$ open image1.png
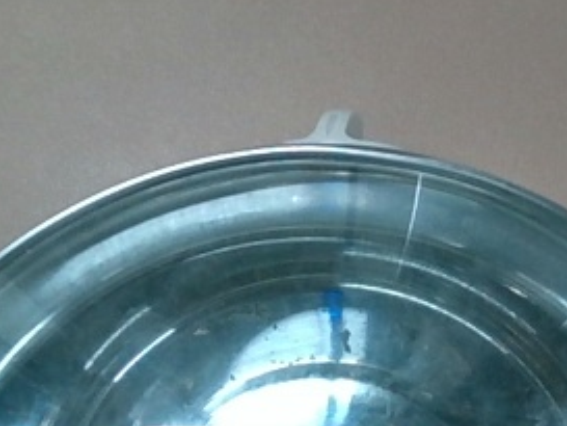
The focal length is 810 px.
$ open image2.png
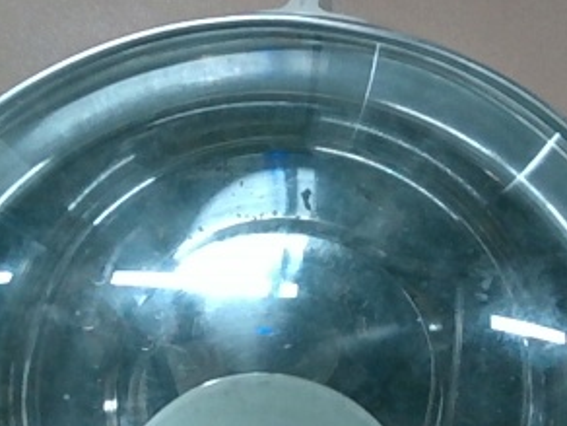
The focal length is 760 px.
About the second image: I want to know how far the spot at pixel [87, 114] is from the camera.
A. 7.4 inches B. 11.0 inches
A
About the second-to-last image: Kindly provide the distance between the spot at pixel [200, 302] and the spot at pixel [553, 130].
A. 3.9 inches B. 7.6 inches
B
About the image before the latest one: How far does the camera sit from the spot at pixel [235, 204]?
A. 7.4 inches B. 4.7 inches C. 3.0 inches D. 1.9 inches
A
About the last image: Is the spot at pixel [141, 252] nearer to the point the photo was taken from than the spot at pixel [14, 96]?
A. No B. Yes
A
